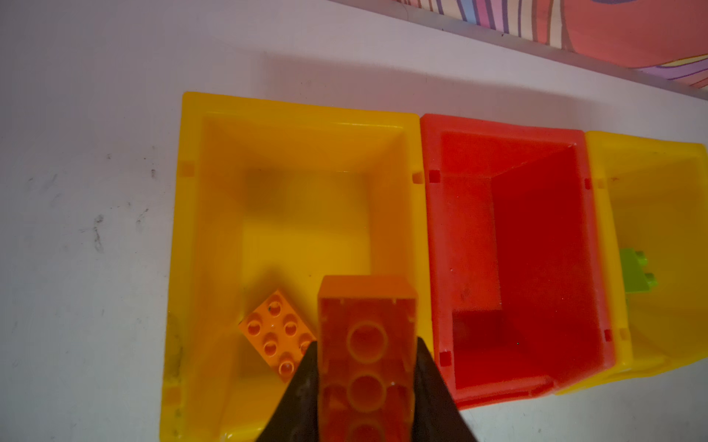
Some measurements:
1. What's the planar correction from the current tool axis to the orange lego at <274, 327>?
left 2.1 inches and down 1.9 inches
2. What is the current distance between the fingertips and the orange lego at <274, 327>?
~3.6 inches
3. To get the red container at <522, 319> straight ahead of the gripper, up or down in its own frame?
down
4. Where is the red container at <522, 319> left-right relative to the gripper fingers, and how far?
right 5.4 inches
